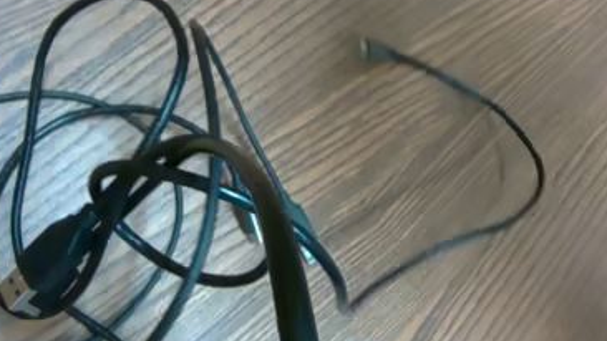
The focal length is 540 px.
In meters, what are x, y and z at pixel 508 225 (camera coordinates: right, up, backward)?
(0.165, -0.045, -0.427)

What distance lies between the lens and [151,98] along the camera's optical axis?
0.336 metres

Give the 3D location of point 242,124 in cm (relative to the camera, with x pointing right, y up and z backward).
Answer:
(-3.9, 2.9, -35.5)

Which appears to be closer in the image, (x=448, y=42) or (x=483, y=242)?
(x=483, y=242)

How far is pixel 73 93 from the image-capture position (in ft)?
1.041

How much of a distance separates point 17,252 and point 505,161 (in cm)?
35.6

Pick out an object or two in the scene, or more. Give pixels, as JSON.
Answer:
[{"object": "cables", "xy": [55, 255]}]

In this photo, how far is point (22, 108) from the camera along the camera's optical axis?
306 millimetres

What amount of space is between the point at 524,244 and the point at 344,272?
0.168 metres

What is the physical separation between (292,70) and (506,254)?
22.1 centimetres

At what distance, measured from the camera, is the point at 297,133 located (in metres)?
0.370

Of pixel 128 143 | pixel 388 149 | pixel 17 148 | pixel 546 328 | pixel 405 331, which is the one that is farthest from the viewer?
pixel 546 328

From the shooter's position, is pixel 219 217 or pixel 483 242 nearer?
pixel 219 217

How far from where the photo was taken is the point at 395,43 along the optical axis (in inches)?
16.50

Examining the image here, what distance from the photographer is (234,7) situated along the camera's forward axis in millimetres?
371

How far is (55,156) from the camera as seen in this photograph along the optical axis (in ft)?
1.007

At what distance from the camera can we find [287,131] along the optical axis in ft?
1.206

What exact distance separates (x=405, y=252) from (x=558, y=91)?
0.742 ft
